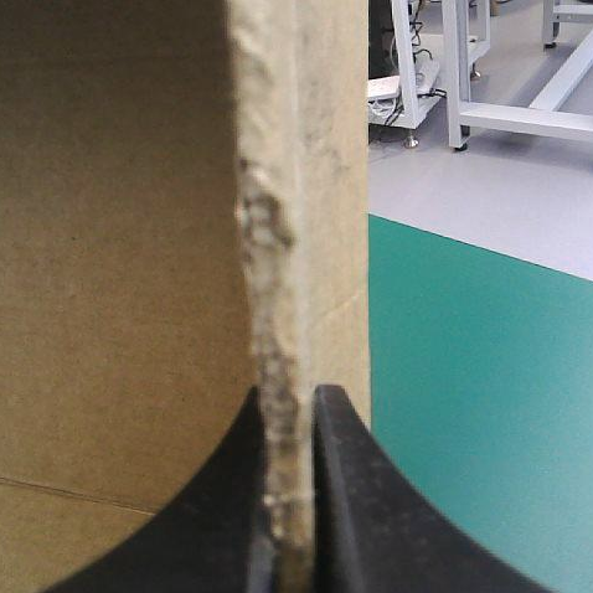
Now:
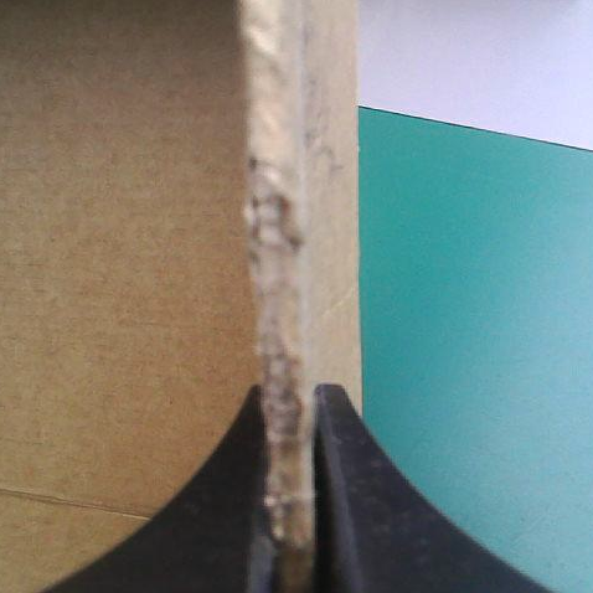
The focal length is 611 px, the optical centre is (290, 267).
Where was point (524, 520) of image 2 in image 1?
out of view
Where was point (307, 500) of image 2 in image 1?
moved
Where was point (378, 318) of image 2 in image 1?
[474, 402]
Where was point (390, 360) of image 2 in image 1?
[484, 436]
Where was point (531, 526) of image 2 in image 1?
out of view
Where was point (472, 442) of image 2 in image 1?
[554, 506]
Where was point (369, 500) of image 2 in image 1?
on the gripper
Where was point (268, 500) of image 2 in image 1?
on the gripper
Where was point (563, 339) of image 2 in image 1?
out of view
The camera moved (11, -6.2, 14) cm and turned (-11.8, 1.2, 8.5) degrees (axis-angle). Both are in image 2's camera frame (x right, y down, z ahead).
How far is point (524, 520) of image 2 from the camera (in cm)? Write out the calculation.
In image 1: out of view, so can't triangulate
Estimated depth ≈ 38.6 cm
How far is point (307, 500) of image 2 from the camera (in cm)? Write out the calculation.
In image 1: it moved, so can't triangulate
Estimated depth ≈ 9.5 cm
